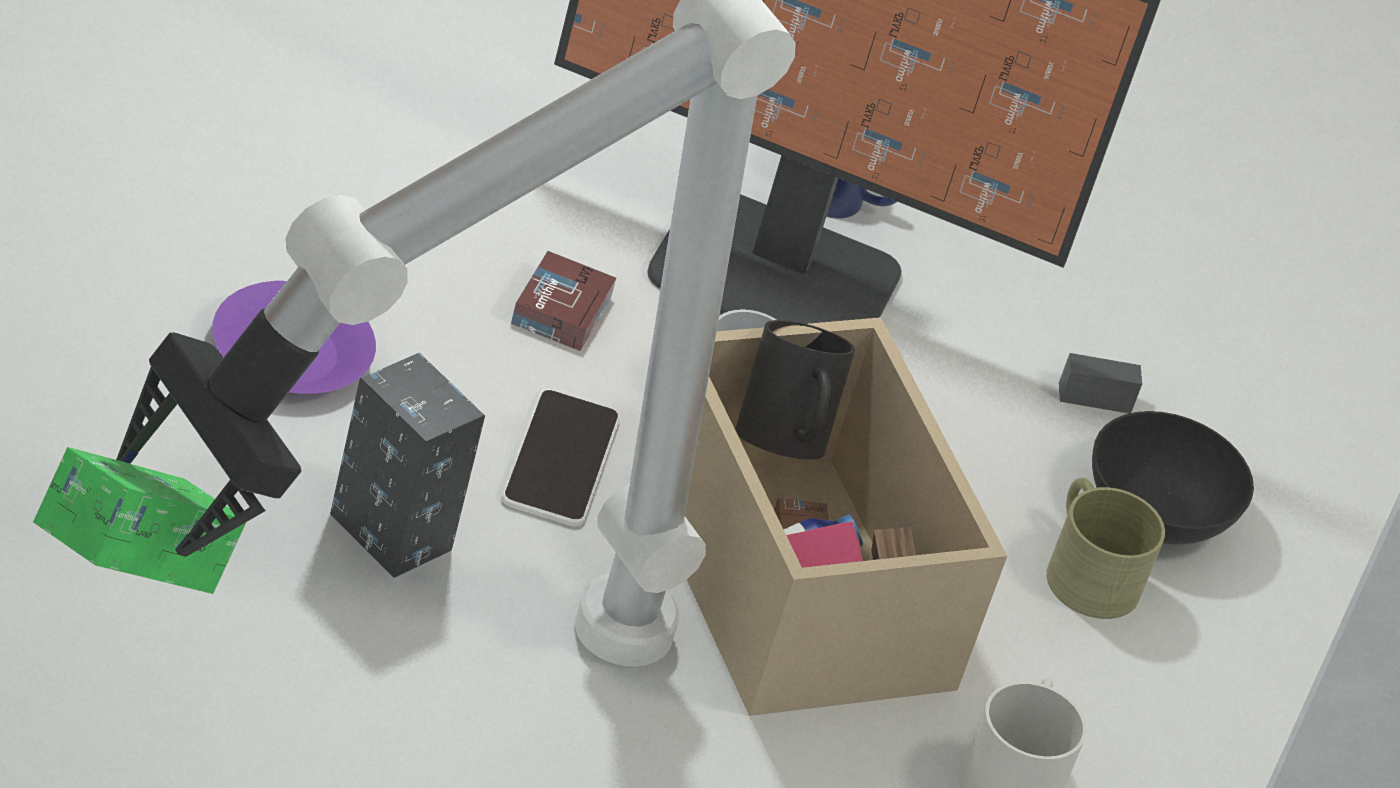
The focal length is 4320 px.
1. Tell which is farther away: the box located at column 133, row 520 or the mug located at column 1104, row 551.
the mug
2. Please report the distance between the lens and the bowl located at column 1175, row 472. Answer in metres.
approx. 4.05 m
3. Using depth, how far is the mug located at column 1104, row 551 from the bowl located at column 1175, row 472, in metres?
approx. 0.23 m
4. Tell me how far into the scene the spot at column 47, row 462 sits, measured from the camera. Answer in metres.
approx. 3.76 m
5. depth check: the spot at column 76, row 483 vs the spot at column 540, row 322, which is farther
the spot at column 540, row 322
